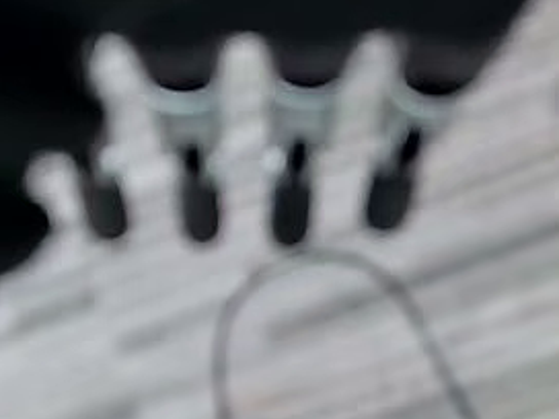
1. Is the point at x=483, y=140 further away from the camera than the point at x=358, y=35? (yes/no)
Yes.
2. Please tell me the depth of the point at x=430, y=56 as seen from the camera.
~109 mm.
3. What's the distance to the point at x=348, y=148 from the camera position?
~649 mm.
